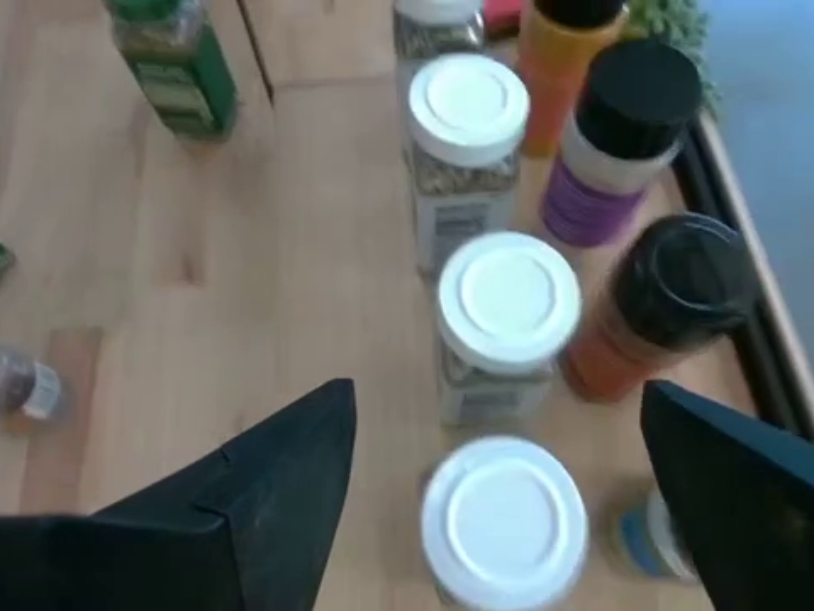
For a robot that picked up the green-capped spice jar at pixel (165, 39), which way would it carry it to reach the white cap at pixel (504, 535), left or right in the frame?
right
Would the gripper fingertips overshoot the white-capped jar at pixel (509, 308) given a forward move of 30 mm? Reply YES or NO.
NO
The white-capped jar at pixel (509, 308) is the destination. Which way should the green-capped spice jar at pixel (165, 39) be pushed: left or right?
right
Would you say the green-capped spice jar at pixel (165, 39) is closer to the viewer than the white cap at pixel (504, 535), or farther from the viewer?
farther
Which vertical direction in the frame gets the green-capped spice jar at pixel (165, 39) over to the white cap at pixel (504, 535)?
down
